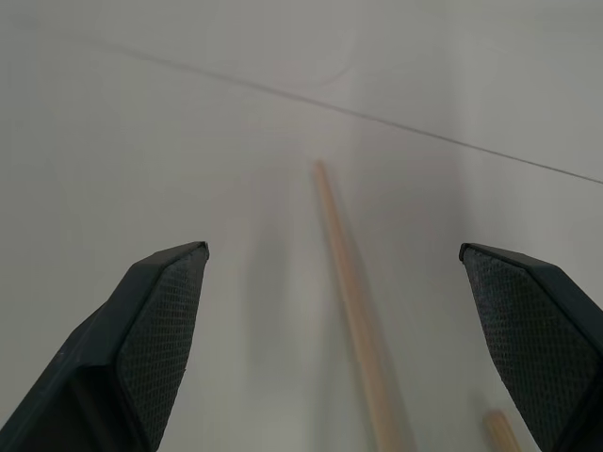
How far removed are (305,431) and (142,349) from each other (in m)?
0.09

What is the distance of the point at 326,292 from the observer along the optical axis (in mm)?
158

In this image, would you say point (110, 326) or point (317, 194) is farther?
point (317, 194)

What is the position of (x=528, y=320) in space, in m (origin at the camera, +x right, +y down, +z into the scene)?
(0.045, 0.019, 0.074)

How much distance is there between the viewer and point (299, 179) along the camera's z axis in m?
0.18

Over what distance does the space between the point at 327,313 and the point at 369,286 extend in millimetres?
22

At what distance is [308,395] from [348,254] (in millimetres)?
61

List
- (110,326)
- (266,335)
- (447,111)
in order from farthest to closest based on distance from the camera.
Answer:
(447,111)
(266,335)
(110,326)

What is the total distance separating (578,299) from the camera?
2.61 inches

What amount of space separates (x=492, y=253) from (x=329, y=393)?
8.5 centimetres

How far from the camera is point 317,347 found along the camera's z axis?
149 millimetres

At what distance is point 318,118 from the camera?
20.0 cm

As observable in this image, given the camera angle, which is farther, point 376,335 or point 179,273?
point 376,335

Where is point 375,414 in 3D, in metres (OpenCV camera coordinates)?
(0.028, 0.071, 0.139)

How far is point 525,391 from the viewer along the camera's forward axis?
74 millimetres

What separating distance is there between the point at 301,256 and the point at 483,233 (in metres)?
0.09

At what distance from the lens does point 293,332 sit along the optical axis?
5.93 inches

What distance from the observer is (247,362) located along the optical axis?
0.14 metres

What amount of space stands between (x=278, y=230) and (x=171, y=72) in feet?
0.37

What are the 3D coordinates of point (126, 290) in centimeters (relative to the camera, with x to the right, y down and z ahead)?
(-3.2, 1.2, 6.8)

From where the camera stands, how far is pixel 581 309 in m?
0.06

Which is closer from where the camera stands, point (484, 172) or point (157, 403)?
point (157, 403)

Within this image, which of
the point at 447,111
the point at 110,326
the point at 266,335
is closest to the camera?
the point at 110,326
